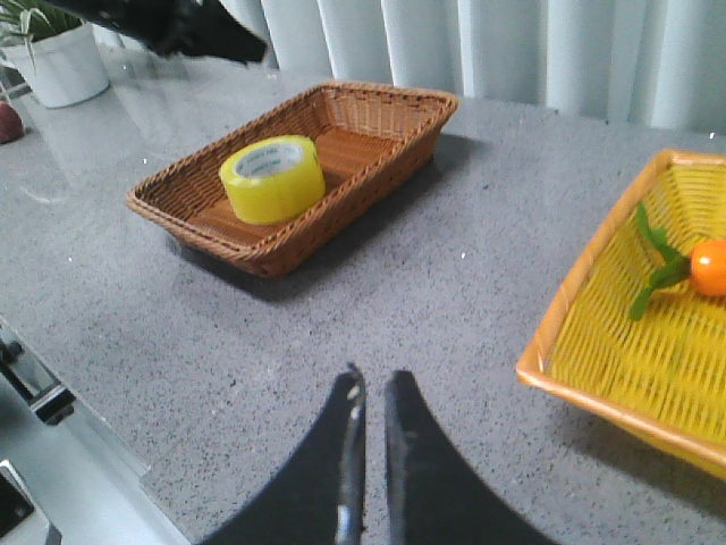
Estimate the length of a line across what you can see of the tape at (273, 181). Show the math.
Actual size ≈ 10.6 cm
Edge pixels: (229, 197), (318, 163)
Size in the image = √((318 − 229)² + (197 − 163)²) = 95 px
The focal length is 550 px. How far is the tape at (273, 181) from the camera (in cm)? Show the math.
Distance = focal length × actual size / size in the image = 550 × 10.6 / 95 = 61.4 cm
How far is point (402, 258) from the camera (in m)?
0.547
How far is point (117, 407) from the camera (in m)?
0.462
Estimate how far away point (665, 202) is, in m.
0.470
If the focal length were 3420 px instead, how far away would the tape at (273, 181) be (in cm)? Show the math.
Distance = focal length × actual size / size in the image = 3420 × 10.6 / 95 = 381.6 cm
